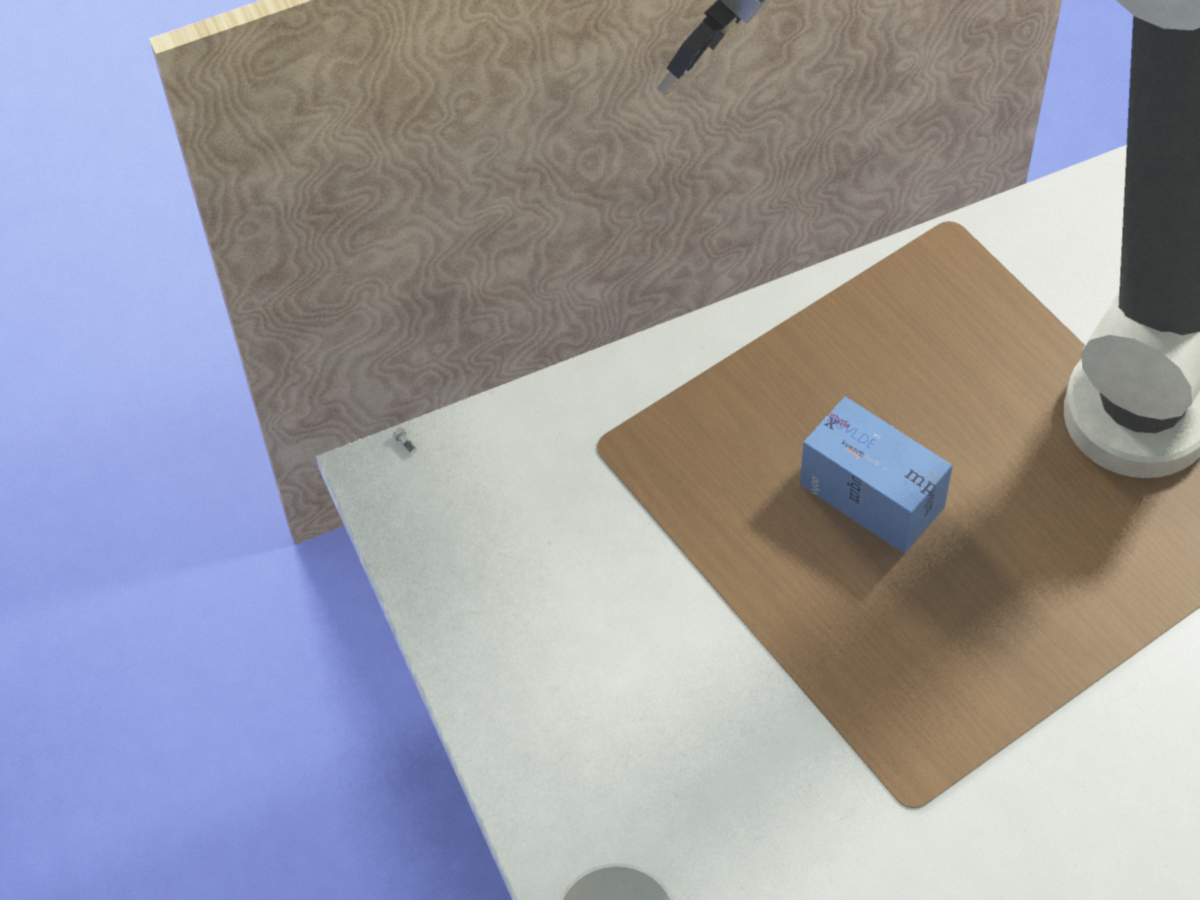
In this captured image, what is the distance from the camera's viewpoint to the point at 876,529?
7.038 feet

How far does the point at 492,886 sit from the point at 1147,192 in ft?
3.790

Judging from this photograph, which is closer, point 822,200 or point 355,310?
point 355,310

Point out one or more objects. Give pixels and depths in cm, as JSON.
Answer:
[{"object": "box", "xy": [875, 474], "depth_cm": 210.1}]

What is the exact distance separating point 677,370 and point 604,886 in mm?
532

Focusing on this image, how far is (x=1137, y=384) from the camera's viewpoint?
2075 mm

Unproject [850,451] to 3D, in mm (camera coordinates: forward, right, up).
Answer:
(2114, 225, -1)

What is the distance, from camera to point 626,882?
1972mm

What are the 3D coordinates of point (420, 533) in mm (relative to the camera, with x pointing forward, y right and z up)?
(2172, -166, -77)

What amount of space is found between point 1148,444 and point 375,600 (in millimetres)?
1041

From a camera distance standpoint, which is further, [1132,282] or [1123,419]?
[1123,419]

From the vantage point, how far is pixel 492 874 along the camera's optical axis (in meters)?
2.639

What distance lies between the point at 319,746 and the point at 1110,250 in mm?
1071

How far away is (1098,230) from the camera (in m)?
2.332

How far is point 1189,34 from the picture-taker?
1.747 meters

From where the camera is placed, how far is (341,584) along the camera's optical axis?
284.1 centimetres

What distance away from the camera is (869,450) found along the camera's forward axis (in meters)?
2.114

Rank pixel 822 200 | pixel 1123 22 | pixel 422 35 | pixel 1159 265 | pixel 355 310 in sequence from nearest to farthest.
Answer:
pixel 1159 265
pixel 422 35
pixel 355 310
pixel 822 200
pixel 1123 22
